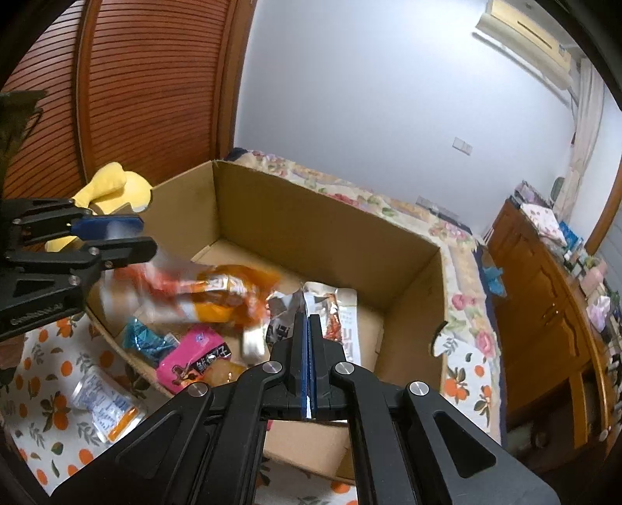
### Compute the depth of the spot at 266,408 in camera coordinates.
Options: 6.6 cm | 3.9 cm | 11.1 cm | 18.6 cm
6.6 cm

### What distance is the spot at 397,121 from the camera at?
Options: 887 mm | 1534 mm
1534 mm

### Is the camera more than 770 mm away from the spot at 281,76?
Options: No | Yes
Yes

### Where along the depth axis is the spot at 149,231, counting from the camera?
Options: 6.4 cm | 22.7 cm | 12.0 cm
22.7 cm

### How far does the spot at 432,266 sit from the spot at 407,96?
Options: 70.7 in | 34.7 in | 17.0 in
70.7 in

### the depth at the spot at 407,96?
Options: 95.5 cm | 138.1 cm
138.1 cm

